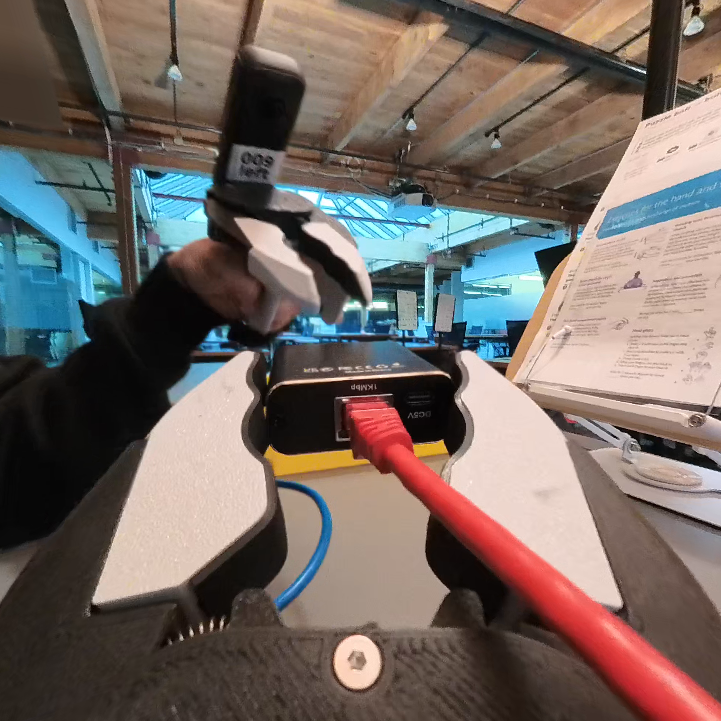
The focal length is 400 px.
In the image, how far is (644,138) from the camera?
595mm

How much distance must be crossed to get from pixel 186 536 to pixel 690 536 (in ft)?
1.428

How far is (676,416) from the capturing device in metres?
0.339

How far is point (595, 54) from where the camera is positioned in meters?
3.261

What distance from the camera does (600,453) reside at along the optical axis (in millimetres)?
565

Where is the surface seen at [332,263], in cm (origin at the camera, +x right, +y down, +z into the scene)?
(-1.8, -6.1, 26.2)

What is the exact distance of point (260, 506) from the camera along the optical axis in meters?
0.073

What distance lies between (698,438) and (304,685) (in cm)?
41.1

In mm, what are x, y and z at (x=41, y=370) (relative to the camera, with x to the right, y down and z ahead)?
(-302, 11, 379)

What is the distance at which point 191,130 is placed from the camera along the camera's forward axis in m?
4.909

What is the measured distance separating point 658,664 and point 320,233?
0.270 meters

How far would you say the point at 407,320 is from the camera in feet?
10.786

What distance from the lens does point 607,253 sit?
522mm

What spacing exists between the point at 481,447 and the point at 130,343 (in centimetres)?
33.0

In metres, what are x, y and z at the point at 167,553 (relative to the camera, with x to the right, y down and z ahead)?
(-0.032, 0.032, 0.064)

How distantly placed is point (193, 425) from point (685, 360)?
1.432 feet

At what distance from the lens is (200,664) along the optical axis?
48 millimetres

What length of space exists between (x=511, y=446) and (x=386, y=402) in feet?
0.111
